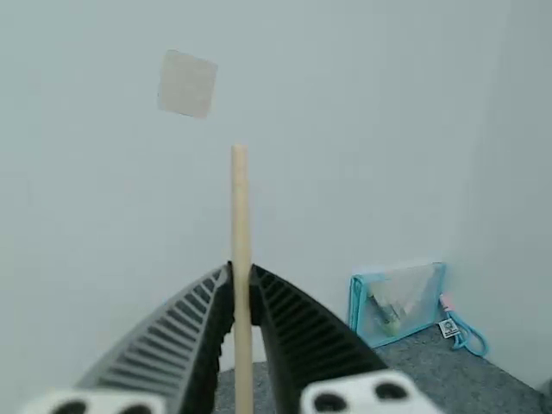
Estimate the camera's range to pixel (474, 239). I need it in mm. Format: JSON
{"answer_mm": 636}
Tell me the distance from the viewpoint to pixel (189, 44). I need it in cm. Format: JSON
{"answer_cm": 37.2}
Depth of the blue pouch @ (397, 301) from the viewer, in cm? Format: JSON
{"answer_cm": 62.6}
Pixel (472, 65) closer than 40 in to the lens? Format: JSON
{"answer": true}
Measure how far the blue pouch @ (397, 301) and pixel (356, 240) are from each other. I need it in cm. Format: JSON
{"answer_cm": 13.6}
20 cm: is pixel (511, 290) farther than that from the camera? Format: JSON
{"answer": true}
